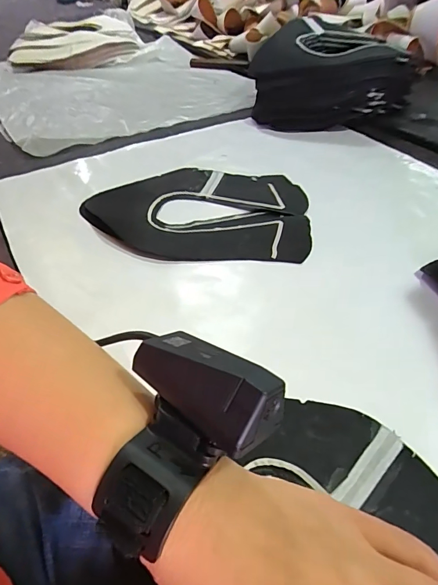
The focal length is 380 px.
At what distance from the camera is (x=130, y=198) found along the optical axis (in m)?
0.433

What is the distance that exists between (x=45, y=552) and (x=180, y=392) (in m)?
0.234

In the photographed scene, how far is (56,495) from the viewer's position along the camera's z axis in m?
0.312

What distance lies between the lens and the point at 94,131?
574mm

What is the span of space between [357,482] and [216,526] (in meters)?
0.107

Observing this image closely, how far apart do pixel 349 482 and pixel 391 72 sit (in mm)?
570

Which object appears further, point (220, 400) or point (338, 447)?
point (338, 447)

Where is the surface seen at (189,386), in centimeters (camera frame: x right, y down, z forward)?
(-1.2, 3.9, 15.8)

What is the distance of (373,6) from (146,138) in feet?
2.441

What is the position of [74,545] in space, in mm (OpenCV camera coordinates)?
(-116, 202, 308)

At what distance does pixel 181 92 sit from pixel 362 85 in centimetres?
31.5

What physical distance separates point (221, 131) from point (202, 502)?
516 millimetres

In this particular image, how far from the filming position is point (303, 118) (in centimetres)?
55.3

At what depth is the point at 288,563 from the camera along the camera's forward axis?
15.0cm

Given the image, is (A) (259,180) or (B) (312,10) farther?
(B) (312,10)

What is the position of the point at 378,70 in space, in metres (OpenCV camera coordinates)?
(0.225, -0.312, 0.542)

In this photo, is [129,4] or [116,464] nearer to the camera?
[116,464]

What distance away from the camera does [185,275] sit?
350 mm

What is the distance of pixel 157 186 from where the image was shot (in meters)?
0.447

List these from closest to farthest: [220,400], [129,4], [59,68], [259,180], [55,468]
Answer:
[220,400], [55,468], [259,180], [59,68], [129,4]

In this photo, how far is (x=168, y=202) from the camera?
1.406 feet

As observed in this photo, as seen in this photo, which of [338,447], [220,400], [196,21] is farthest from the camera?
[196,21]

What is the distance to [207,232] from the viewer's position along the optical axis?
391 millimetres
